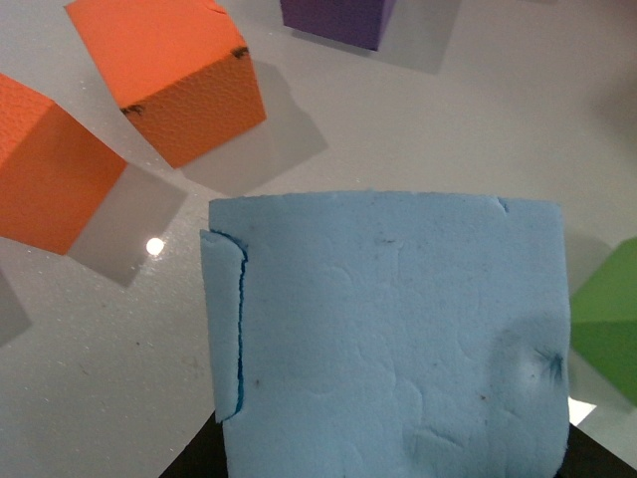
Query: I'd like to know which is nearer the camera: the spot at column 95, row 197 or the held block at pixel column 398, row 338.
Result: held block at pixel column 398, row 338
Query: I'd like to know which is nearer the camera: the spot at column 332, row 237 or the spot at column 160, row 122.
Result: spot at column 332, row 237
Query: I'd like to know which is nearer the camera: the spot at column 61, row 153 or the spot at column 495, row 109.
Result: spot at column 61, row 153
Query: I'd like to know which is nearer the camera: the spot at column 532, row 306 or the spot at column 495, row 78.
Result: spot at column 532, row 306
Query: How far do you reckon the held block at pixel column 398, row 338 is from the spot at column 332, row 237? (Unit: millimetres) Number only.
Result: 19
